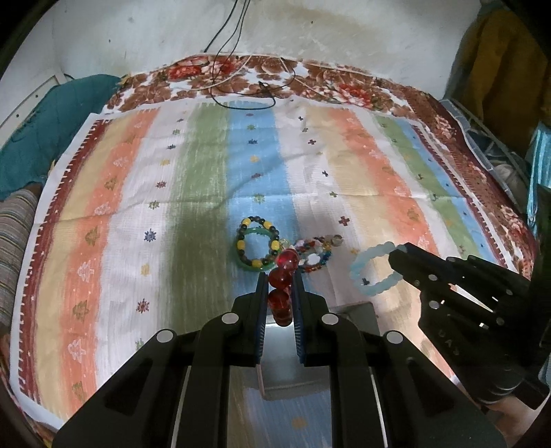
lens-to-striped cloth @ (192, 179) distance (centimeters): 37.5
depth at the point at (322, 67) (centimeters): 70.6
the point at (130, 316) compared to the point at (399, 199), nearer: point at (130, 316)
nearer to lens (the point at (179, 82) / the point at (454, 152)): point at (179, 82)
